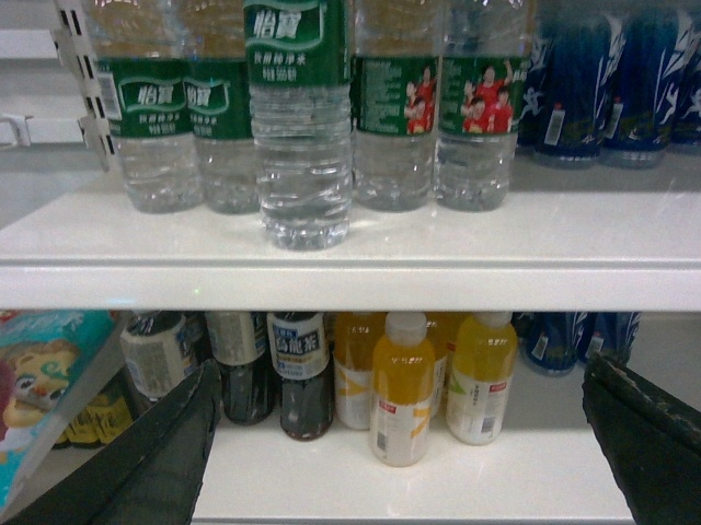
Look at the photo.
Which is nearer to the camera, would you say: the surface at (332, 139) or the surface at (222, 154)?
The closer one is the surface at (332, 139).
Which sits further from the lens, the surface at (421, 428) or the surface at (550, 382)?
The more distant is the surface at (550, 382).
Compare the depth of the surface at (54, 108) and the surface at (159, 94); which is closer to the camera?
Should be the surface at (159, 94).
Under 51 cm from the camera, the surface at (378, 218)?
yes
From the surface at (159, 94), how far is the surface at (421, 428)? In cm, please.
It comes to 39.1 cm.
